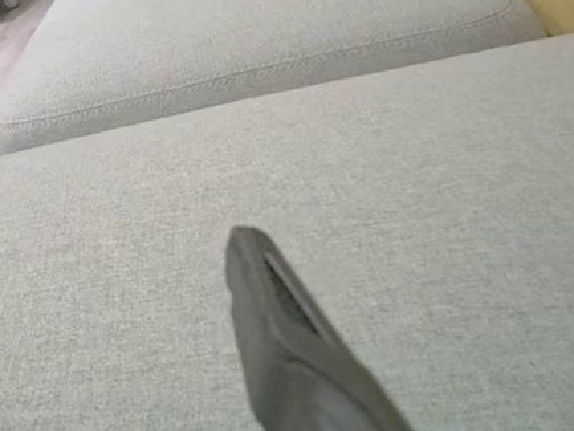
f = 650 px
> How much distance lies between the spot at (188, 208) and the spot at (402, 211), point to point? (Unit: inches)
around 3.8in
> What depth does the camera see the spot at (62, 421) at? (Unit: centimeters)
around 22.3cm
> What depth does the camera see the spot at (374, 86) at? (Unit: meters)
around 0.452m
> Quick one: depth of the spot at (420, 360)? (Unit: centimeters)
around 24.0cm
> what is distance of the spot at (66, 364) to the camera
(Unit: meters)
around 0.245m
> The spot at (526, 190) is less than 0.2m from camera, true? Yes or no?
no
